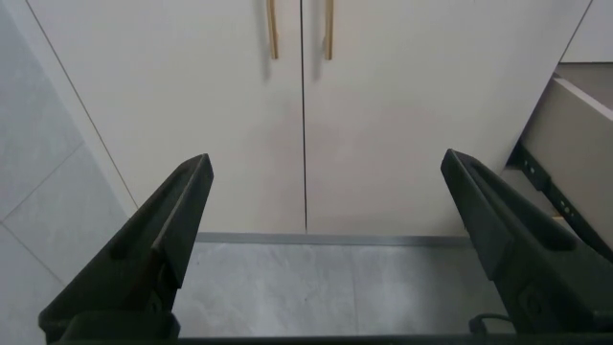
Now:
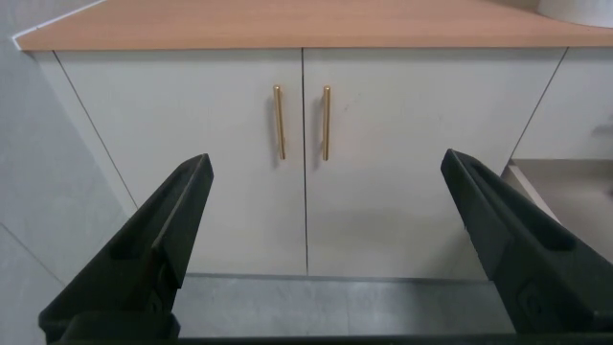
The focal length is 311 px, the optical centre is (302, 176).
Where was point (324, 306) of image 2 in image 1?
[325, 271]
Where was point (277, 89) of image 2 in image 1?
out of view
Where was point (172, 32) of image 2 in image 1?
out of view
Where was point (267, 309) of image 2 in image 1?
[260, 274]
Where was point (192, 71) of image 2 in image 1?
out of view
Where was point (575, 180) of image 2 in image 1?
out of view
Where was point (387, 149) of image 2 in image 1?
[405, 48]
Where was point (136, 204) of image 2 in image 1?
[102, 137]
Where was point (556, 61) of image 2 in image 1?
out of view
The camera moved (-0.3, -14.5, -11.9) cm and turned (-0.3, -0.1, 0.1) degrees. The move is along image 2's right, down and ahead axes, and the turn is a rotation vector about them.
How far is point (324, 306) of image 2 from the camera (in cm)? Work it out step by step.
Match in image 1: (325, 271)
Lens distortion: small
With the camera's turn undone = (325, 271) rotated by (0.3, 0.1, -0.1) degrees = (326, 269)
Parallax in y = 269 - 306 = -37 px
Pixels from centre = 269 - 176 = 93 px
Depth = (focal length · move down - pixels from centre · move ahead) / parallax = (311 · (-14.5) - 93 · (-11.9)) / (-37) = (-4509.5 - (-1106.7)) / (-37) = -3402.8 / (-37) = 92.0 cm
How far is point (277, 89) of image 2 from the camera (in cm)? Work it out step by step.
Match in image 1: out of view, so can't triangulate
Depth ≈ 47.8 cm
